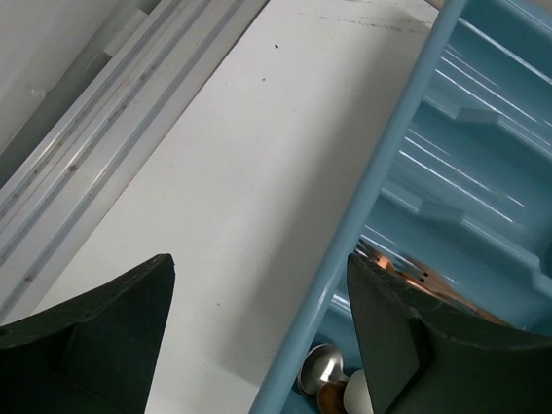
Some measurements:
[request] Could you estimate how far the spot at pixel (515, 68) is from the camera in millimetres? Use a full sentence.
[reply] Measured from the camera, the spot at pixel (515, 68) is 466 mm away.
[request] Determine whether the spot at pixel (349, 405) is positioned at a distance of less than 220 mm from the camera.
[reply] No.
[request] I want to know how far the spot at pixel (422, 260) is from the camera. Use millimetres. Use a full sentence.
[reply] The scene depth at the spot at pixel (422, 260) is 396 mm.
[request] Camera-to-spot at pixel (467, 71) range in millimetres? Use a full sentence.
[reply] The z-distance from the camera to the spot at pixel (467, 71) is 467 mm.
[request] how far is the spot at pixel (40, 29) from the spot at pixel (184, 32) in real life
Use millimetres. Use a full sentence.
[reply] The estimated distance from the spot at pixel (40, 29) to the spot at pixel (184, 32) is 147 mm.
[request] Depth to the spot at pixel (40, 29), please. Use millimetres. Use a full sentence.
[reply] In this image, the depth of the spot at pixel (40, 29) is roughly 395 mm.
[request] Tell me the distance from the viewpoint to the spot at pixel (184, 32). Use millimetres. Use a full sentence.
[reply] Along the camera's viewing axis, the spot at pixel (184, 32) is 440 mm out.
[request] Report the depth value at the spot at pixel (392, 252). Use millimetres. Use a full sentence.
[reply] In camera coordinates, the spot at pixel (392, 252) has a depth of 393 mm.
